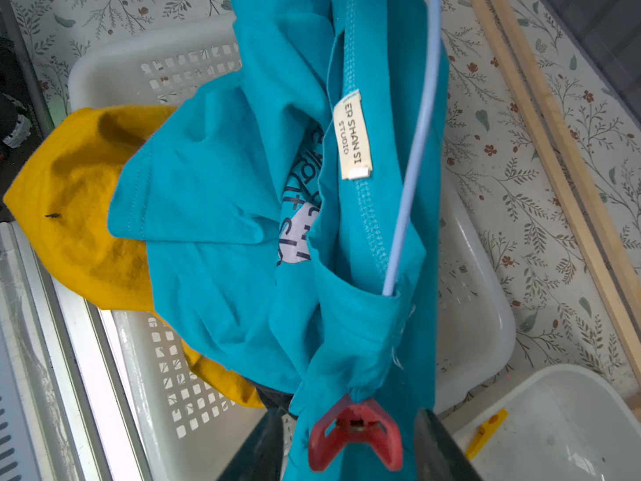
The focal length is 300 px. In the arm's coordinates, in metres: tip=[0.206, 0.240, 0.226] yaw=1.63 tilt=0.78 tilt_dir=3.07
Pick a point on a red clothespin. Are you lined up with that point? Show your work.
Red clothespin: pixel (355, 433)
Going straight down, the gripper lands at: (349, 419)
Offset right in the image ≈ 0.003 m
Offset up in the image ≈ -0.004 m
Image right, in the arm's axes = (cos(yaw), sin(yaw)) = (cos(1.63), sin(1.63)) = (-0.059, 0.998)
Image up, in the arm's axes = (-sin(yaw), cos(yaw)) = (-0.998, -0.059)
Move = offset right · image right + offset up · image up = 0.003 · (-0.059, 0.998) + (-0.004) · (-0.998, -0.059) = (0.004, 0.003) m
Target = tip + move = (0.206, 0.240) + (0.004, 0.003) = (0.210, 0.243) m
Distance to move = √(0.004² + 0.003²) = 0.005 m
Lined up (within 0.02 m)? 0.005 < 0.02, so yes
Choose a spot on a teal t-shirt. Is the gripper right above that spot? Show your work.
Teal t-shirt: pixel (226, 182)
Going straight down, the gripper lands at: (349, 419)
Offset right in the image ≈ -0.066 m
Offset up in the image ≈ 0.105 m
Image right, in the arm's axes = (cos(yaw), sin(yaw)) = (cos(1.63), sin(1.63)) = (-0.059, 0.998)
Image up, in the arm's axes = (-sin(yaw), cos(yaw)) = (-0.998, -0.059)
Move = offset right · image right + offset up · image up = -0.066 · (-0.059, 0.998) + 0.105 · (-0.998, -0.059) = (-0.101, -0.072) m
Target = tip + move = (0.206, 0.240) + (-0.101, -0.072) = (0.105, 0.168) m
Distance to move = √((-0.101)² + (-0.072)²) = 0.124 m
Lined up (within 0.02 m)? 0.124 ≥ 0.02, so no
